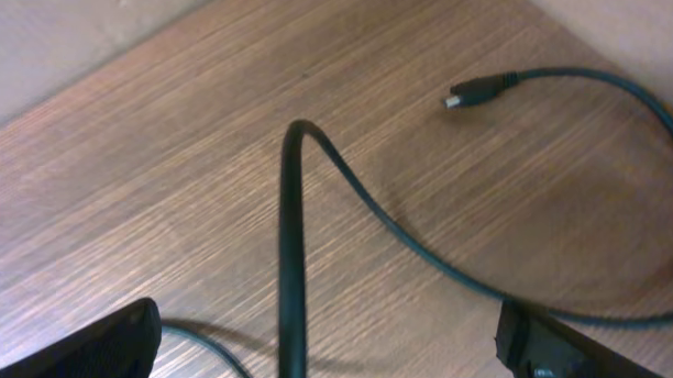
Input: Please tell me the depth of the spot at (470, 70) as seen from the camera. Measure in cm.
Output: 25.7 cm
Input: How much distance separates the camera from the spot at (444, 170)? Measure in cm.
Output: 23.4 cm
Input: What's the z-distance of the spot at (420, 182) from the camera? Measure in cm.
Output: 23.2 cm
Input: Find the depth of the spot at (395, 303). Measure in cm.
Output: 20.9 cm
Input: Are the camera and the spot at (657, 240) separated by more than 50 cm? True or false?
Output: False
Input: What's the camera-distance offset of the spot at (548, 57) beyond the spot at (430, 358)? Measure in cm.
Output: 5.8 cm
